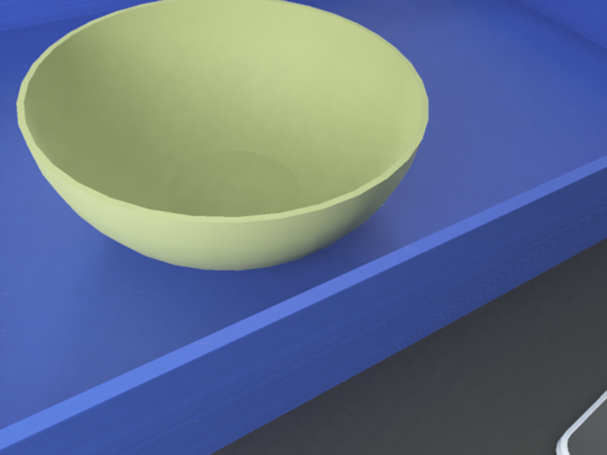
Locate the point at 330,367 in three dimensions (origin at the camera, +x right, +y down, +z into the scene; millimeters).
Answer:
(12, 60, 243)

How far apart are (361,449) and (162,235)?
0.122 m

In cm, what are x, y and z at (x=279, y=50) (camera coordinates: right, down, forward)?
(-1.6, -11.4, 36.5)

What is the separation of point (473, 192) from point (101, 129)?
0.746 ft

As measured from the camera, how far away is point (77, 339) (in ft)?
0.868

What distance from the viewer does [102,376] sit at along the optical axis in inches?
9.94

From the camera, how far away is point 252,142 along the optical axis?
367mm

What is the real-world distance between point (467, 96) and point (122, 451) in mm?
352

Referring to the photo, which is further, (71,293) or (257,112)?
(257,112)

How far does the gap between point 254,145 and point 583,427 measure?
0.239 meters

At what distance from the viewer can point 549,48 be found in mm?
497

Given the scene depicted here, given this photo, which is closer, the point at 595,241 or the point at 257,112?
the point at 595,241

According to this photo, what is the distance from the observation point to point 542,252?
0.295 metres

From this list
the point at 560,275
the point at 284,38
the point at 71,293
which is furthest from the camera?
the point at 284,38

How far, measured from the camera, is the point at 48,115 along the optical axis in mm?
289

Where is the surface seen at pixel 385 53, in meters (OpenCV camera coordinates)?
(0.047, -0.099, 0.322)

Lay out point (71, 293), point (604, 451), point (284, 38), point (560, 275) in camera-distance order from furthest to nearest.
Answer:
point (284, 38)
point (560, 275)
point (71, 293)
point (604, 451)

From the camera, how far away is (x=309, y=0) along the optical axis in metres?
0.534

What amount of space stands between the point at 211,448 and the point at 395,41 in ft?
1.239

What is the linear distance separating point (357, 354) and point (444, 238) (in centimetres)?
6.6

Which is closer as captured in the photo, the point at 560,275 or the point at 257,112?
the point at 560,275

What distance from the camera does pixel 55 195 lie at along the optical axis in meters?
0.330

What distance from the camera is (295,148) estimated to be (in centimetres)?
36.3
